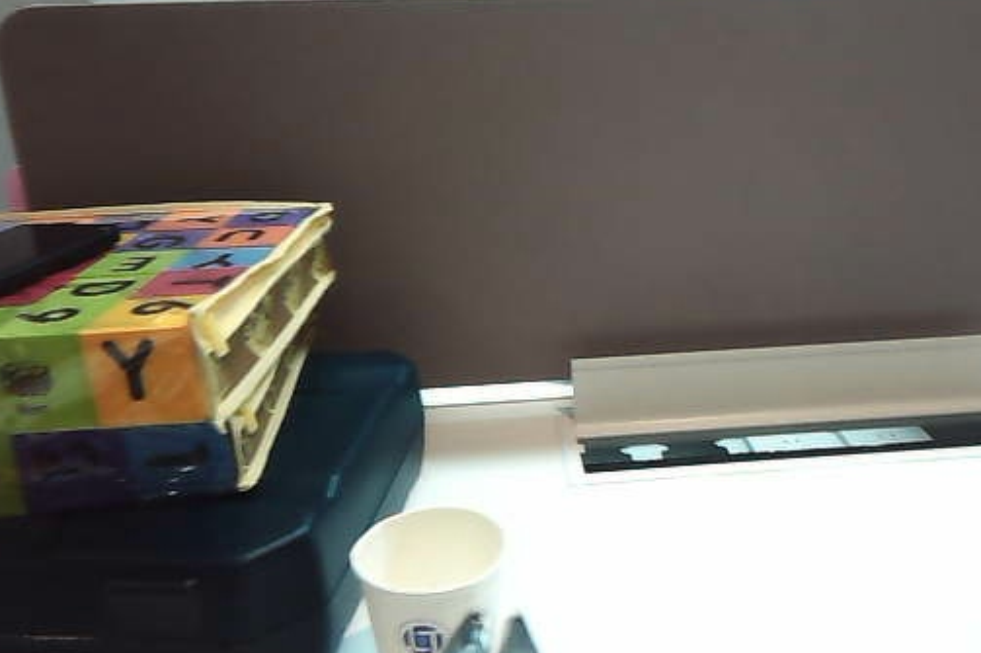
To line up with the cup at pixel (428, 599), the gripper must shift left.
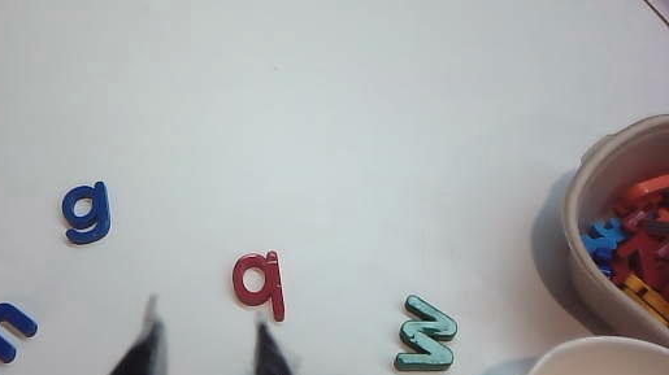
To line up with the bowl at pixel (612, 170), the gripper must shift right.
